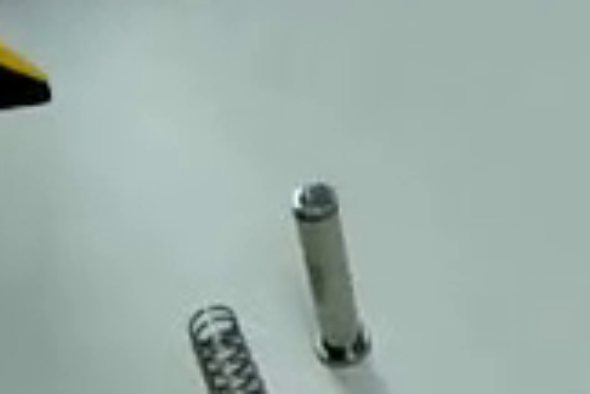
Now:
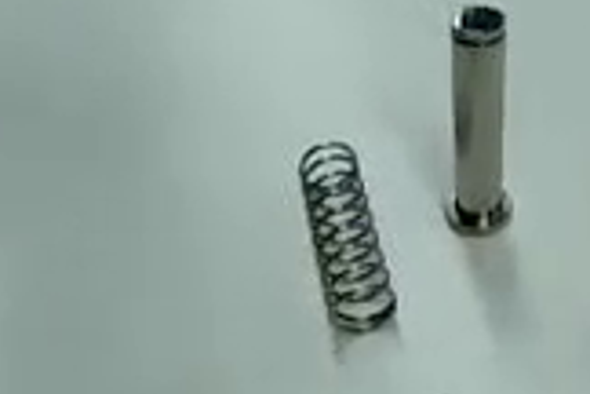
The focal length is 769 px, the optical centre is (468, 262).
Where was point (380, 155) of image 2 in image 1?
[255, 302]
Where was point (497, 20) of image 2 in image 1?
[330, 197]
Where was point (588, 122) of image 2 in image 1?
[428, 249]
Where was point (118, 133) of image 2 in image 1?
[26, 313]
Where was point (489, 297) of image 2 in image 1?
out of view
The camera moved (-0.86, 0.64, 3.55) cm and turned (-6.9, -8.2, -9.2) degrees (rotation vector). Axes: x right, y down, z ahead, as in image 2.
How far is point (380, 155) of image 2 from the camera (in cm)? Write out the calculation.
In image 1: (255, 302)
Lens distortion: too large to triangulate
Depth by eye ≈ 21.3 cm
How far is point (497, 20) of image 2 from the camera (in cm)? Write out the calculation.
In image 1: (330, 197)
Lens distortion: too large to triangulate
Depth by eye ≈ 15.4 cm
